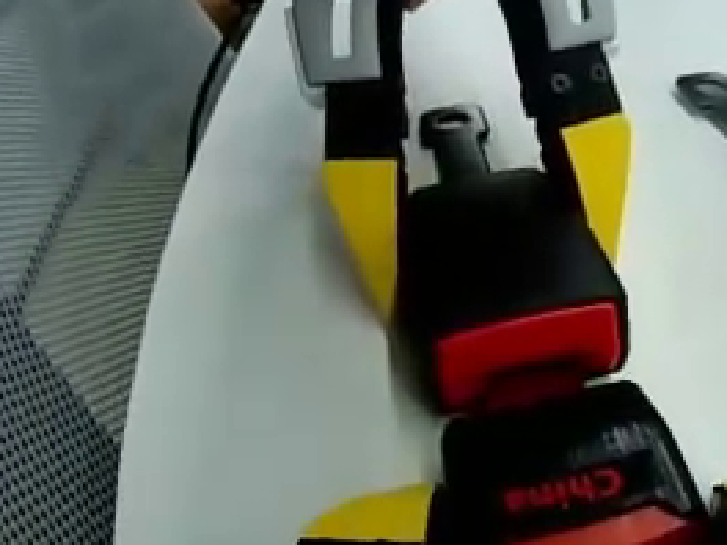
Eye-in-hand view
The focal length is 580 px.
<question>From where this photo was taken, how far away is the point at (221, 510)?</question>
<answer>Roughly 157mm.</answer>
<question>Where along the depth axis is the point at (155, 64), counting from the camera?</question>
<answer>Its depth is about 327mm.</answer>
<question>How much distance separates the camera from the point at (243, 472)?</question>
<answer>164mm.</answer>
<question>Need to know if the point at (345, 92) is further from the camera than the point at (174, 309). Yes or no?</question>
<answer>no</answer>
<question>how far apart the point at (163, 312) and the point at (345, 92)</question>
<answer>~116mm</answer>
<question>Which is nearer to the camera, would you say: the point at (163, 312) or the point at (667, 516)?</question>
<answer>The point at (667, 516) is closer.</answer>
